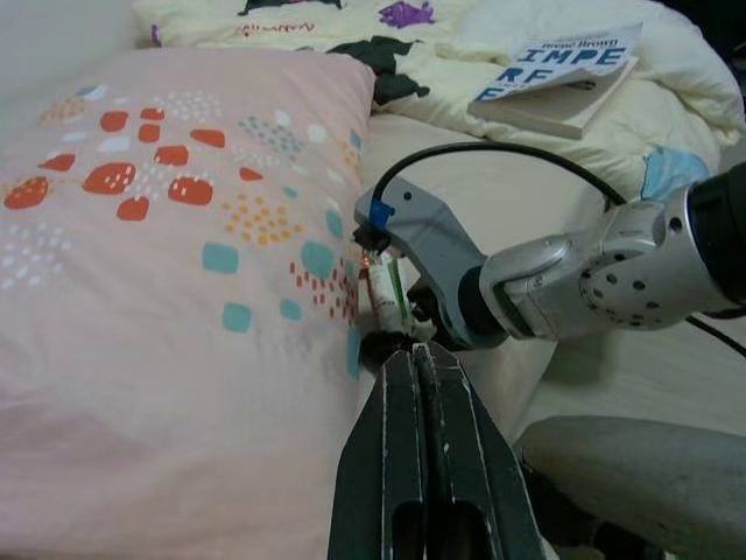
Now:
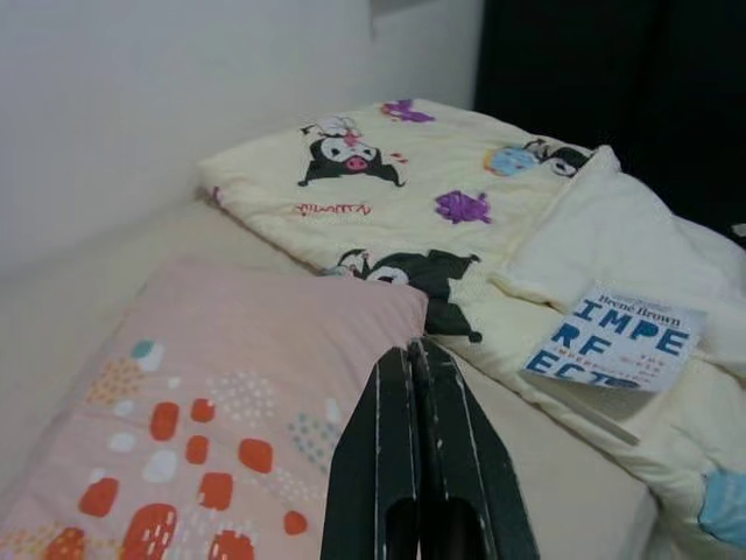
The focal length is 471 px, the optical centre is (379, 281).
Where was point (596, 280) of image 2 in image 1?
[537, 35]
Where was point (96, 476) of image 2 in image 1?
[52, 155]
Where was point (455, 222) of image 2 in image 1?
[399, 27]
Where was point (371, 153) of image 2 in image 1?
out of view
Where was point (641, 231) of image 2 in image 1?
out of view
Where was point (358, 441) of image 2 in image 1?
on the gripper
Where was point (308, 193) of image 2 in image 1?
[249, 19]
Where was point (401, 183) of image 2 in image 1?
[343, 5]
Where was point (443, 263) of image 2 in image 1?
[387, 46]
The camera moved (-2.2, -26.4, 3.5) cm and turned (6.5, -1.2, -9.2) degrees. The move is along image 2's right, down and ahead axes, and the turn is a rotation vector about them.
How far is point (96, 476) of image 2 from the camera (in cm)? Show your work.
Match in image 1: (52, 155)
Lens distortion: small
With the camera's turn undone = (52, 155) rotated by (-6.5, 1.2, 9.2) degrees = (95, 165)
Disparity in y = 165 - 476 = -311 px
Pixels from centre = 165 - 281 = -116 px
Depth = (focal length * move down - pixels from centre * move ahead) / disparity = (471 * (-26.4) - (-116) * 3.5) / (-311) = (-12434.4 - (-406)) / (-311) = -12028.4 / (-311) = 38.7 cm
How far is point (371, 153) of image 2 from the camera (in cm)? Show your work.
Match in image 1: out of view, so can't triangulate
Estimated depth ~ 104.5 cm
